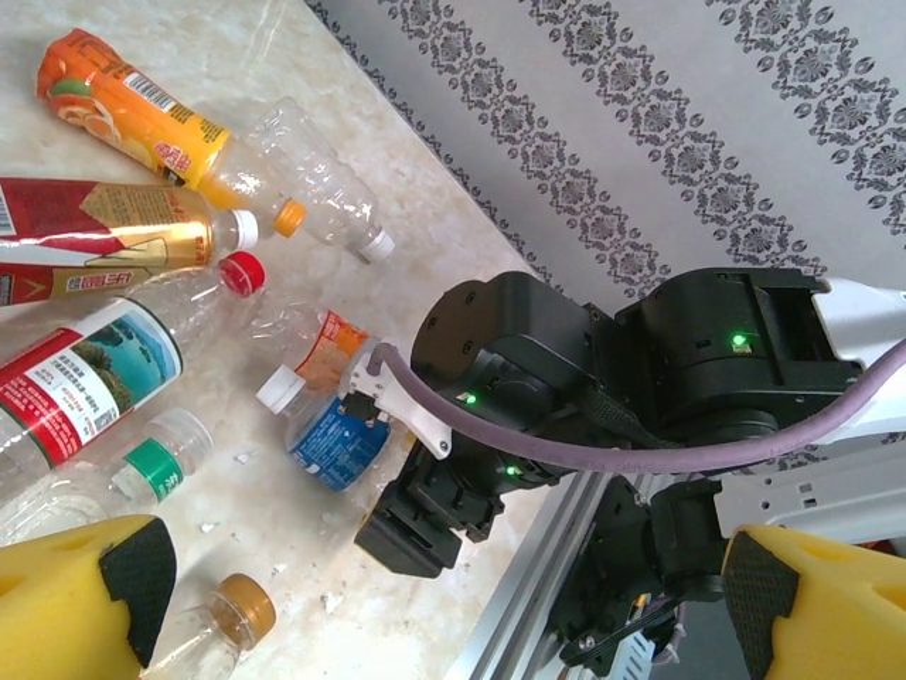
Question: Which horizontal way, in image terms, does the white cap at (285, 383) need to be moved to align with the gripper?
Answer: right

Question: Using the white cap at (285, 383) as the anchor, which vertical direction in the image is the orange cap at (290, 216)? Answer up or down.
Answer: up

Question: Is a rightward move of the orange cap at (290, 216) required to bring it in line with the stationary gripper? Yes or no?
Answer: Yes

